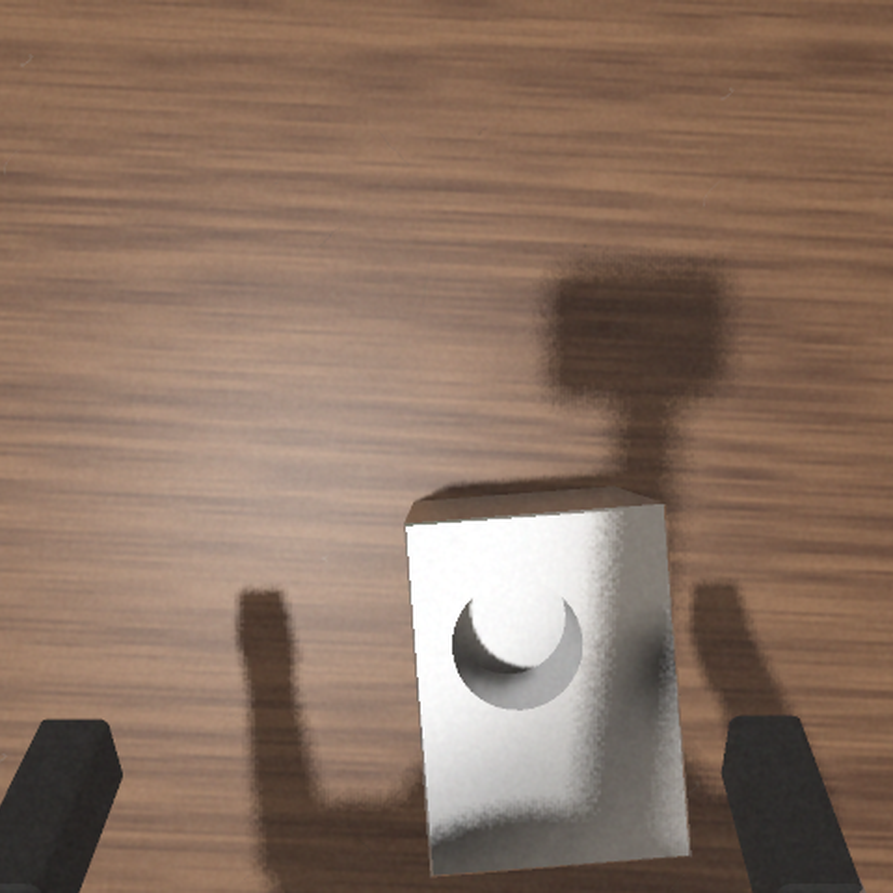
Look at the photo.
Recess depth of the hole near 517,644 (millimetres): 27
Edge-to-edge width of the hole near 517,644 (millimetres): 23
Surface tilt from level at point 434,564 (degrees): 0
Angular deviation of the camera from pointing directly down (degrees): 1
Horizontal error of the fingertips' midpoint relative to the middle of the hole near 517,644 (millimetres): 19
